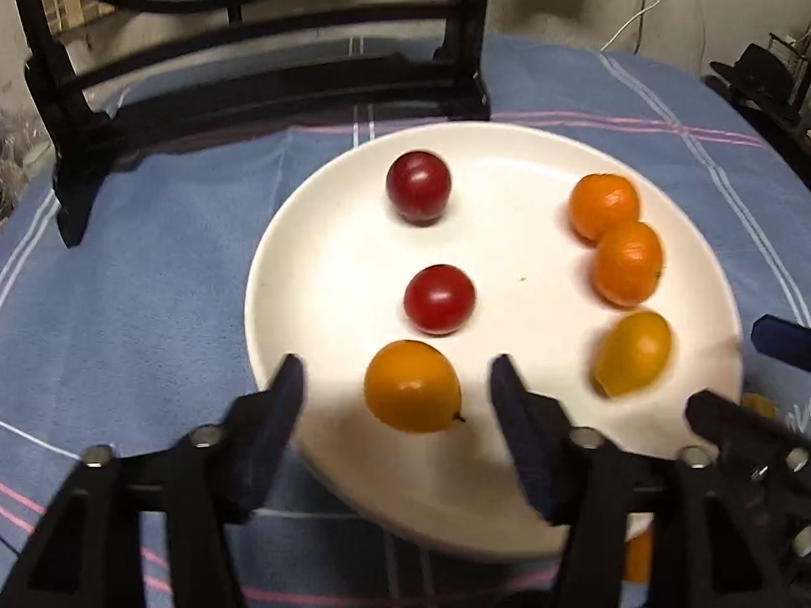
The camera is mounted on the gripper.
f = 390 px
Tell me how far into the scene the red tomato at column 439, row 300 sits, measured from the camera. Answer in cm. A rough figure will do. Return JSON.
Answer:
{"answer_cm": 17}
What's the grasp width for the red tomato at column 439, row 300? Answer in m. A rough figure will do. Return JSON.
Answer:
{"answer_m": 0.03}
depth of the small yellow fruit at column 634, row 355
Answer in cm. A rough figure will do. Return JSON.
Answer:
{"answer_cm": 14}
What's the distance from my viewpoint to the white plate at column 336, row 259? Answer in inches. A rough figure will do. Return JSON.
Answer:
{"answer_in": 8}
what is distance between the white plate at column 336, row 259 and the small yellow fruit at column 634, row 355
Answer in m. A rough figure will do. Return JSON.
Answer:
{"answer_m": 0.15}
